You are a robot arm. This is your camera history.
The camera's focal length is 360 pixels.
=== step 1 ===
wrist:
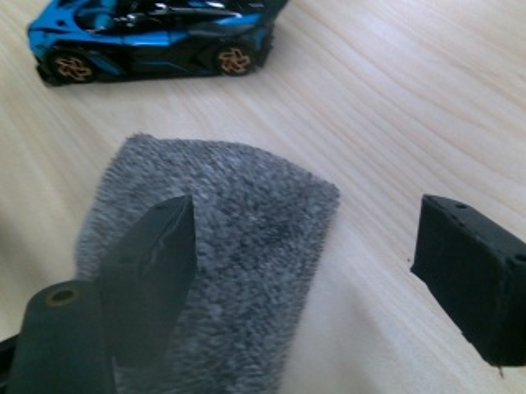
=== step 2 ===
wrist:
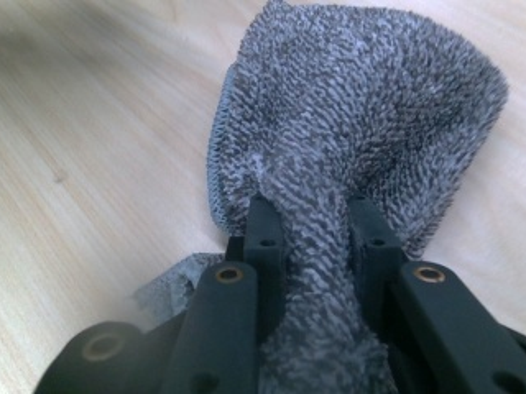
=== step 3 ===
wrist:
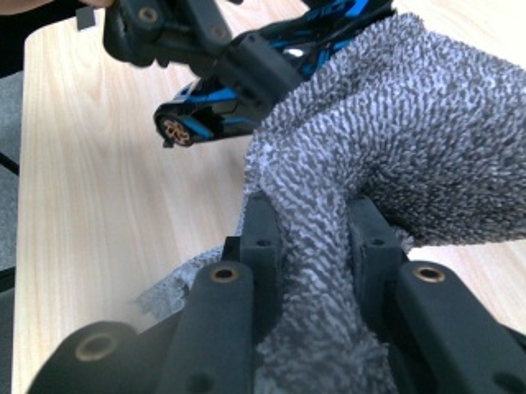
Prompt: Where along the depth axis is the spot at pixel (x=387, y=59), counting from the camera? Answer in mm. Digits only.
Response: 97

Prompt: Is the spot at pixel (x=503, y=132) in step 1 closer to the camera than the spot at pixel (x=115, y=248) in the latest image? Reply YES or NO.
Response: YES

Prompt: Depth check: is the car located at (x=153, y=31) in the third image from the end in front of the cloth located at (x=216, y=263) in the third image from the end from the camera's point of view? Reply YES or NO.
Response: NO

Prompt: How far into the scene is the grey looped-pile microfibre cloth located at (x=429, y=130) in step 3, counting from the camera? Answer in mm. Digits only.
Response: 89

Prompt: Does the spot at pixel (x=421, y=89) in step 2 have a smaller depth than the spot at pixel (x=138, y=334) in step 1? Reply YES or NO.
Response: NO

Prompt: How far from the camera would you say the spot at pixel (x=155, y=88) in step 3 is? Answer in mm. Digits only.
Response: 331

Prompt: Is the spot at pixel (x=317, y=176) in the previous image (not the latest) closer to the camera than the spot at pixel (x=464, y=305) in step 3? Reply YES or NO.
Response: NO

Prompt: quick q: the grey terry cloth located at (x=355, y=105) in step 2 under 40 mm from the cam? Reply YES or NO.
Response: NO

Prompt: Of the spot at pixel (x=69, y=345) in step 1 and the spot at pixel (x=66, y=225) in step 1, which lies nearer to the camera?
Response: spot at pixel (x=69, y=345) in step 1

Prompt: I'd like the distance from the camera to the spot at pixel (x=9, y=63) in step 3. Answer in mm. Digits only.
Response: 1224

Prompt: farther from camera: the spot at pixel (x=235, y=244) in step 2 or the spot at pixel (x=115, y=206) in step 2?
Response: spot at pixel (x=115, y=206) in step 2

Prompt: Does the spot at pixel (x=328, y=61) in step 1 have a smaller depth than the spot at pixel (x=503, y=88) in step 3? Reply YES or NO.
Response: NO

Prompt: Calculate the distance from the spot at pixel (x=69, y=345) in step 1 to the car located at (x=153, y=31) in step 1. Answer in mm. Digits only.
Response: 173

